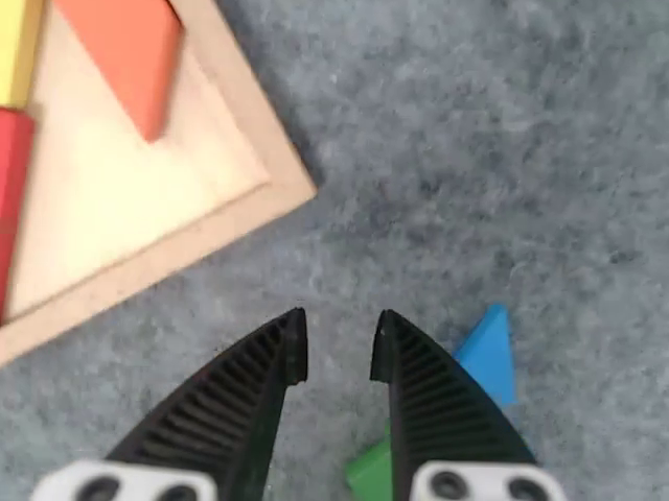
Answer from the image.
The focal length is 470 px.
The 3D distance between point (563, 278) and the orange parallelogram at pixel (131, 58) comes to 5.8 in.
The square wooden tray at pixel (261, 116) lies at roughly 5.4 in from the camera.
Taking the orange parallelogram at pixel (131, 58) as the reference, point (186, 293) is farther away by 0.9 in.
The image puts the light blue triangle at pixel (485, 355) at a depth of 6.0 in.
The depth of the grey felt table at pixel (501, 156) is 5.8 in.
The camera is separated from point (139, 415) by 6.6 in.
